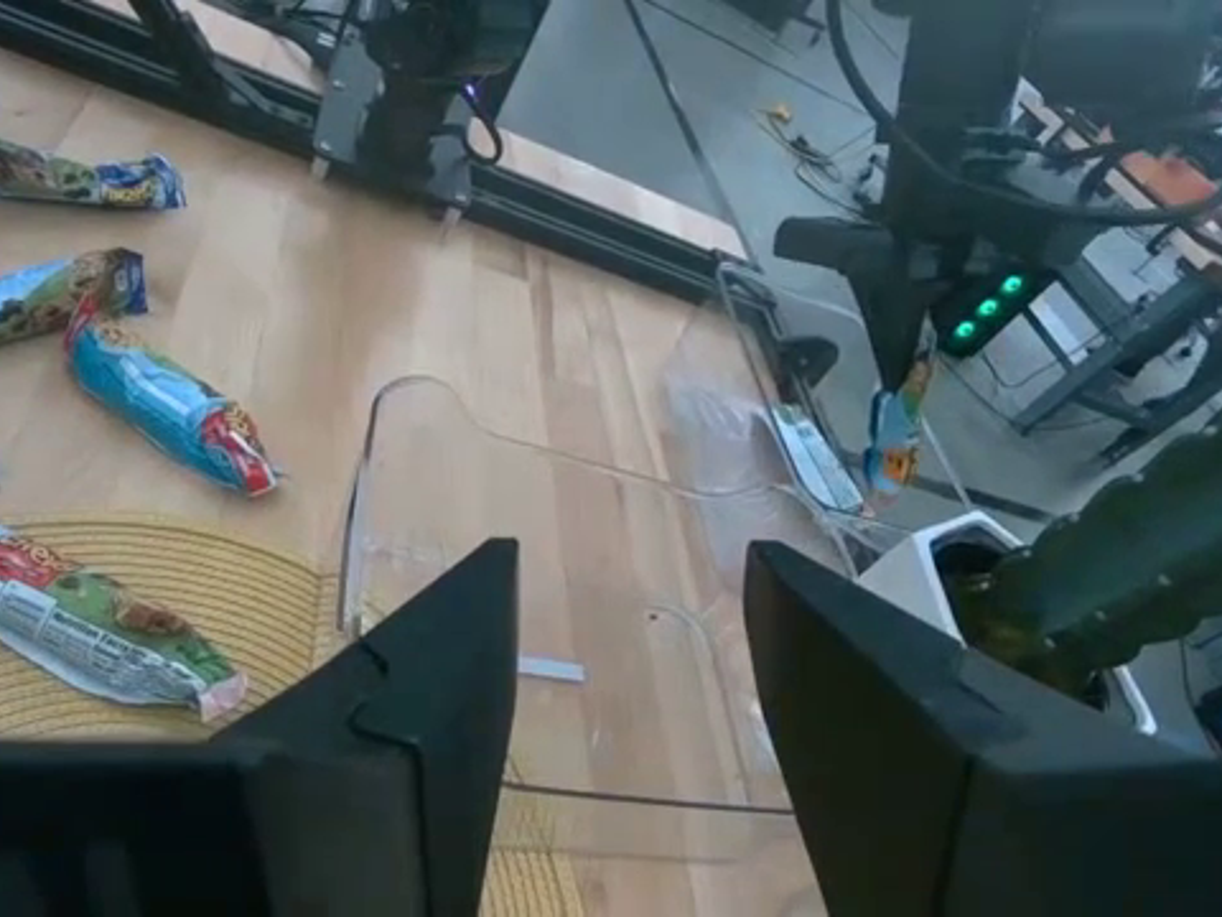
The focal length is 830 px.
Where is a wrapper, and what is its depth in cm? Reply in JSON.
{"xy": [113, 645], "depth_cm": 31.0}
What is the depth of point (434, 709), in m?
0.065
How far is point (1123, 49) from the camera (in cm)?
38.1
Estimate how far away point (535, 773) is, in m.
0.379
